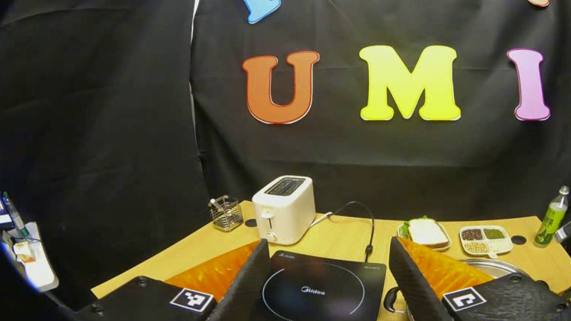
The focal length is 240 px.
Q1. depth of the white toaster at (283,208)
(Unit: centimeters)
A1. roughly 60.5 cm

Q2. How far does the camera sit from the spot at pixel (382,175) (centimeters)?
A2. roughly 77.4 cm

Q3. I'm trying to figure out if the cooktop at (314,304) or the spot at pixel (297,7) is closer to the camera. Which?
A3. the cooktop at (314,304)

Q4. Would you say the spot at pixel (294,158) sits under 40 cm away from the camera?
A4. no

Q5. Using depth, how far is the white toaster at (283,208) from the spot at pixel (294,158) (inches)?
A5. roughly 13.1 in

